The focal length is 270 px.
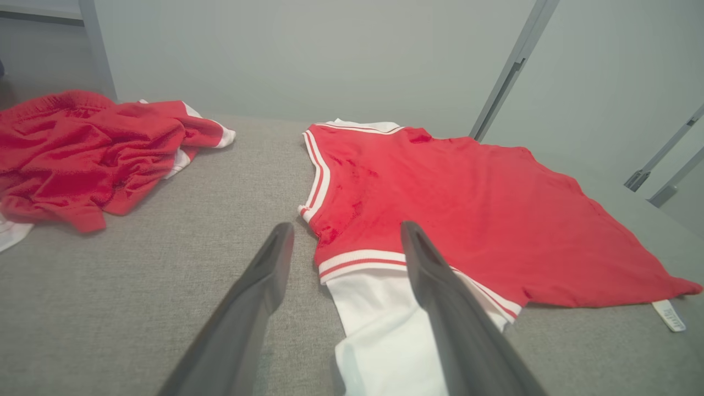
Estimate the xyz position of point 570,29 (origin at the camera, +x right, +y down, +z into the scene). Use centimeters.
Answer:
(58.4, -48.2, 69.2)

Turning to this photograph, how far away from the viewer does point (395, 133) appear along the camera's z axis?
41.4 centimetres

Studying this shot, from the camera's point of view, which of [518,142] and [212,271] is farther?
[518,142]

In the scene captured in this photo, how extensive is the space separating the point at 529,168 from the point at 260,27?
1.951 ft

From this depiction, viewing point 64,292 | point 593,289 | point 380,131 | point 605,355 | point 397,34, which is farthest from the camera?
point 397,34

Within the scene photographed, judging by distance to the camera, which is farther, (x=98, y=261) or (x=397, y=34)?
(x=397, y=34)

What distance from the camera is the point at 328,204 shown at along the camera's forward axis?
24.7 cm

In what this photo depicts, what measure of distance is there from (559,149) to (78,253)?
1.247m

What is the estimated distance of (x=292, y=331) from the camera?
0.547 feet

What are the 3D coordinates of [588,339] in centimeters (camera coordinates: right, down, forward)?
(19.4, 10.6, 21.2)

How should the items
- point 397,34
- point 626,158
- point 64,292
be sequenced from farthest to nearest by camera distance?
point 626,158 > point 397,34 > point 64,292

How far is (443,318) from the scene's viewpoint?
0.069 metres

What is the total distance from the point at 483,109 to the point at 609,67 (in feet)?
1.348

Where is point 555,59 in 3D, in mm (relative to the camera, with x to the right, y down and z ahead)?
(574, -426, 739)

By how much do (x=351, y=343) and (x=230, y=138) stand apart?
243mm

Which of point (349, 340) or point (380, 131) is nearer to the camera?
point (349, 340)

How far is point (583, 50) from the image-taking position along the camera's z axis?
0.732m

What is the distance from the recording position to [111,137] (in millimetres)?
213

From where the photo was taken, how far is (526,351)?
19.3 centimetres

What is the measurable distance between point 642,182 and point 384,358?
1.628 meters

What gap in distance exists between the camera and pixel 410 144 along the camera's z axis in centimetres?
39.1

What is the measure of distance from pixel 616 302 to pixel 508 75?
71.7 cm

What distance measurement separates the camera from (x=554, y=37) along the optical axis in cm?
69.7
